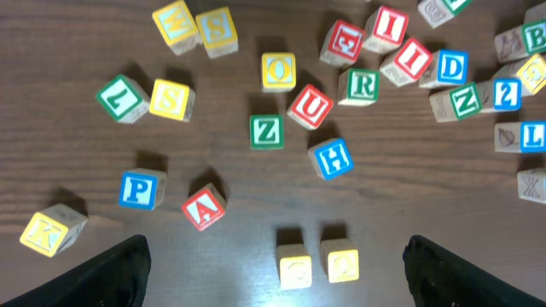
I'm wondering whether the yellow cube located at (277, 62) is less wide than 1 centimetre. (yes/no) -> No.
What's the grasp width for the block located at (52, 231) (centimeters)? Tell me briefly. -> About 4.0 centimetres, judging by the image.
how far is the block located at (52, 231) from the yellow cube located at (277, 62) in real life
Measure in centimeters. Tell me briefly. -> They're about 24.4 centimetres apart.
